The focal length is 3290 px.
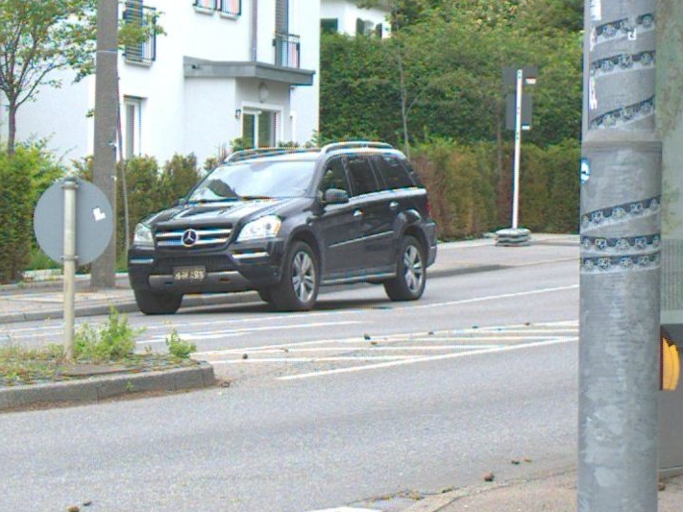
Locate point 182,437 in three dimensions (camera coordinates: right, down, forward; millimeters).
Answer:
(-888, 1010, 18439)

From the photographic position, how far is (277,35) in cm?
6602

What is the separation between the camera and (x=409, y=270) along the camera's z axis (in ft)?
123

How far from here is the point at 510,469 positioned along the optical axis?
16924 mm

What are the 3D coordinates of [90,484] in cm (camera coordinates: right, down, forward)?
(-122, 110, 1594)

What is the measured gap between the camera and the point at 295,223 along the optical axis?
1397 inches

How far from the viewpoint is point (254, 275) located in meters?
35.3

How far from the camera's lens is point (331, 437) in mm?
18608

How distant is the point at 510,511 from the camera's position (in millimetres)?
14282

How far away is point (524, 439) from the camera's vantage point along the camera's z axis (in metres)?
18.7

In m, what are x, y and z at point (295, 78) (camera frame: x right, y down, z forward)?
(-0.90, -3.43, 64.02)

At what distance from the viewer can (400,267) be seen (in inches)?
1477
